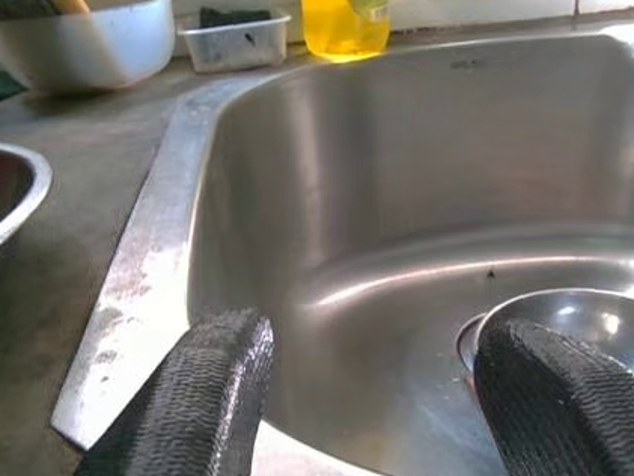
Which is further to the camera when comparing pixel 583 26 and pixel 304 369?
pixel 583 26

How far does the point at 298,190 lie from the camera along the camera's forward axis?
45.9 cm

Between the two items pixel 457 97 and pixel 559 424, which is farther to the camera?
pixel 457 97

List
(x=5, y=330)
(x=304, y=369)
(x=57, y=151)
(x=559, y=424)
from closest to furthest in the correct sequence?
(x=559, y=424), (x=5, y=330), (x=57, y=151), (x=304, y=369)

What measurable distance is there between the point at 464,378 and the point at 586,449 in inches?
15.10

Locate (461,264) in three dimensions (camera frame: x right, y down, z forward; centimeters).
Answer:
(13.0, 2.4, 54.8)

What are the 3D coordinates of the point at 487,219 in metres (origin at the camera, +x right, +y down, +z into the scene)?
(0.154, -0.016, 0.553)

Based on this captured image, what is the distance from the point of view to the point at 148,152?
31.5 cm

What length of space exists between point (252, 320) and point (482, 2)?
518 mm

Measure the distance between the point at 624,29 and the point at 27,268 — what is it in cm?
48.6

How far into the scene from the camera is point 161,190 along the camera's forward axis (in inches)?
10.45

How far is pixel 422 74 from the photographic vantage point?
1.640 feet

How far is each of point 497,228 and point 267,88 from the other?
0.815 feet

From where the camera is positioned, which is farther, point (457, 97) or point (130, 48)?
point (457, 97)

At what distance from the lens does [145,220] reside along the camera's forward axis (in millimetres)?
236

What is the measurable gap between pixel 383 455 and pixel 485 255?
0.24 meters

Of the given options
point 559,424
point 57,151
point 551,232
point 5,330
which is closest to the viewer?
point 559,424

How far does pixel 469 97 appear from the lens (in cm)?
51.0

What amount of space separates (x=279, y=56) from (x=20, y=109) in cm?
18.6

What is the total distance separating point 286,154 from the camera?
44.6 centimetres

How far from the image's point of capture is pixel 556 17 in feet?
1.82

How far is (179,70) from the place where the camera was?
0.49 meters

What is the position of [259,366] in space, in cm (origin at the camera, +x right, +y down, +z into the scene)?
(-0.9, 2.1, 9.7)
